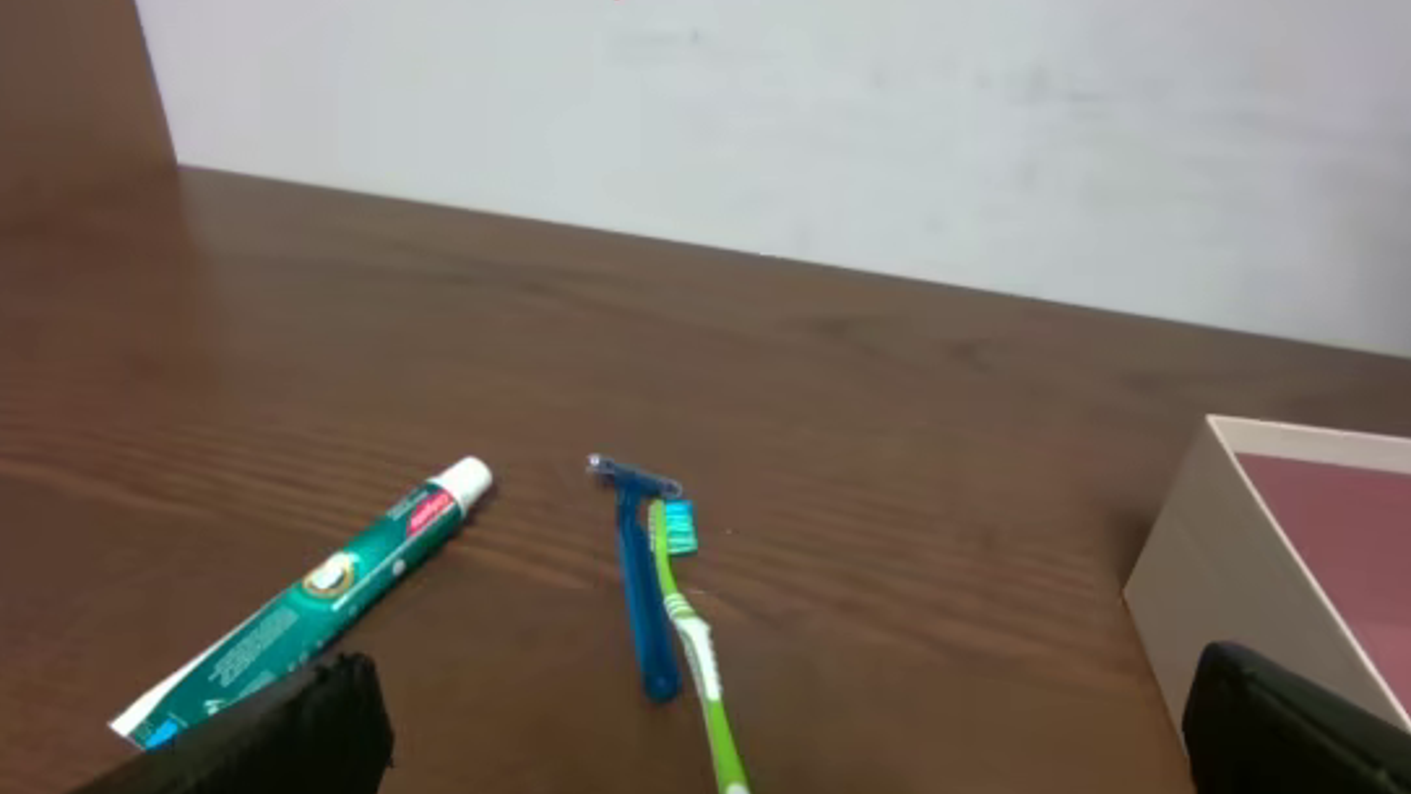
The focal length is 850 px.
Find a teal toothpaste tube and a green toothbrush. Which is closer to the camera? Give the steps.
Teal toothpaste tube: pixel (295, 626), depth ~ 28.2 cm
Green toothbrush: pixel (670, 511), depth ~ 35.9 cm
Comparison: 28.2 < 35.9
Answer: teal toothpaste tube
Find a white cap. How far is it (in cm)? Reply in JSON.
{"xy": [467, 477], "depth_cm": 34.6}
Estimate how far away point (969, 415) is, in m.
0.47
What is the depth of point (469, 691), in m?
0.28
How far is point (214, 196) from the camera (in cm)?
61.6
